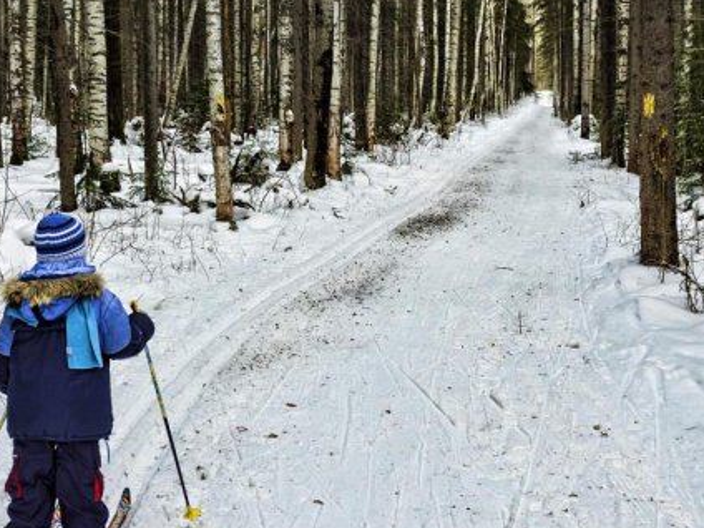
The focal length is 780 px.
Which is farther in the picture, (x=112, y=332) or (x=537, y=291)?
(x=537, y=291)

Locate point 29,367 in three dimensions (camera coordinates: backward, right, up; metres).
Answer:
(-3.73, -1.59, -0.51)

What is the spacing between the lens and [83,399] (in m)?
3.74

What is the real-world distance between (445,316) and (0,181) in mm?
11243

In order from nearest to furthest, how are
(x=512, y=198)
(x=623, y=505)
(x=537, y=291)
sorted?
(x=623, y=505)
(x=537, y=291)
(x=512, y=198)

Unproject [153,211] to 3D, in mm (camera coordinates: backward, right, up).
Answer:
(-12768, -3293, 863)

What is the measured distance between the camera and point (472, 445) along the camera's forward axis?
5.25 meters

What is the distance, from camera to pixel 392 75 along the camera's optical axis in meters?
36.5

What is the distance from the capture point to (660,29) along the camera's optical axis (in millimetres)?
9115

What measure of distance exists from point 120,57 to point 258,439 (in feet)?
53.7

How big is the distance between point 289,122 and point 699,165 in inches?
344

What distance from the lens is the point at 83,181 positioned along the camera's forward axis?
42.0 feet

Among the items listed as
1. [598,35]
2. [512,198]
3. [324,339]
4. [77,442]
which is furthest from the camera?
[598,35]

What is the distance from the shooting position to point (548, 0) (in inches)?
1905

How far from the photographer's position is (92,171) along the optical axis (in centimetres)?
1291

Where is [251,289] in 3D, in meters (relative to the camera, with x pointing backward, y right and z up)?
(-9.22, -1.20, -0.31)

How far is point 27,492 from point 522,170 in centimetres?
1891

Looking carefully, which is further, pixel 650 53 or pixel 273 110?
pixel 273 110

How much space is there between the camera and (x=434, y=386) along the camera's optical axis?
6310 millimetres

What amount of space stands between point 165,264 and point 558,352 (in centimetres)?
523

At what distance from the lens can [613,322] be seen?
775 cm

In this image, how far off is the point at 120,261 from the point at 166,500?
6026 mm
